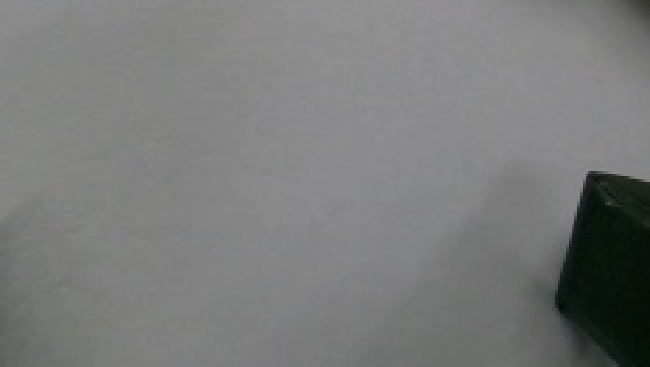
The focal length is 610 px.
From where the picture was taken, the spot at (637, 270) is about 8 centimeters away.
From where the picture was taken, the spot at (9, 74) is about 11 centimeters away.
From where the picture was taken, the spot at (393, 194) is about 11 centimeters away.
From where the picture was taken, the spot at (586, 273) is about 9 centimeters away.
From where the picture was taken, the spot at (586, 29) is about 13 centimeters away.
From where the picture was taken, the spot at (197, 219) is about 10 centimeters away.
